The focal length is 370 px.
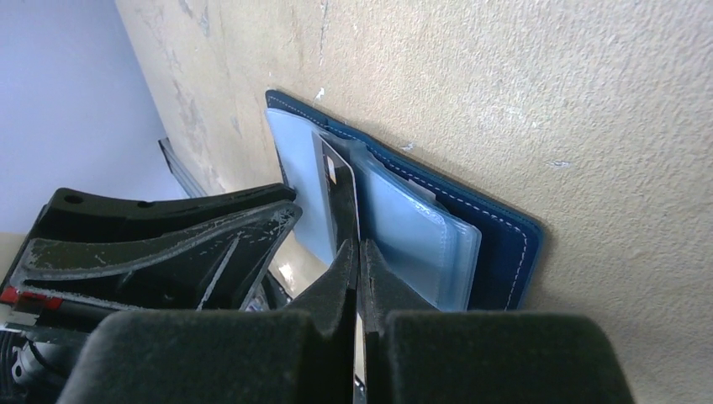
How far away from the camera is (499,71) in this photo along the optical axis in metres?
0.092

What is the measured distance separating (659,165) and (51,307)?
0.221 meters

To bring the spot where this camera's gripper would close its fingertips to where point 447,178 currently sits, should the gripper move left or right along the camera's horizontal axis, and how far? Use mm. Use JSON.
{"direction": "right", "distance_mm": 30}

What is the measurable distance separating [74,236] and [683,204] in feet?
0.776

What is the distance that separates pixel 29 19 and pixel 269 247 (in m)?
0.518

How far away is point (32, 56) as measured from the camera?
0.477 meters

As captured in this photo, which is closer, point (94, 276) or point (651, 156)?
point (651, 156)

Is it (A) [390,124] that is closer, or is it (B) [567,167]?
(B) [567,167]

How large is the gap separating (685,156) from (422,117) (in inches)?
2.71

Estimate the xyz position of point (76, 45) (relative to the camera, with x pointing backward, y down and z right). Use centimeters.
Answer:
(-49.9, -22.6, -39.8)

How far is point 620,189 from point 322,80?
0.391ft

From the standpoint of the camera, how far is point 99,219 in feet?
0.602

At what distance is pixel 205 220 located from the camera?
203mm

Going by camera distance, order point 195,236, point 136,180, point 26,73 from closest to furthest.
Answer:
point 195,236, point 26,73, point 136,180

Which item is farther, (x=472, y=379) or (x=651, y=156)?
(x=651, y=156)

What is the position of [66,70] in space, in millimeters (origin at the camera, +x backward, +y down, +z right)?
(-505, -193, -416)

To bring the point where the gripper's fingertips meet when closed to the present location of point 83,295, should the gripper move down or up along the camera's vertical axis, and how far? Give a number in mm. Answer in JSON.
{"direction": "down", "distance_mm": 23}

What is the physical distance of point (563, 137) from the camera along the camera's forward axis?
0.086m

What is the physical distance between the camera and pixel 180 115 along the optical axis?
427 mm

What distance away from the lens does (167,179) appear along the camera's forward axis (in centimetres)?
68.0

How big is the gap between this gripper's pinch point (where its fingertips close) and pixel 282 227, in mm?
69

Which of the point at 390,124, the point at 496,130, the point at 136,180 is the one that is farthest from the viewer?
the point at 136,180

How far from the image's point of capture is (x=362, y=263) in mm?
117

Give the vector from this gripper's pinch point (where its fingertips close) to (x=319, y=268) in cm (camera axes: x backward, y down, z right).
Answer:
(-12.1, 2.9, -3.1)

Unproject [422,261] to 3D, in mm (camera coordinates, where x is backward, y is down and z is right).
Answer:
(-133, 19, 21)

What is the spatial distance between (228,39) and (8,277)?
0.530ft

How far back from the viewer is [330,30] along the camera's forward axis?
13.9 centimetres
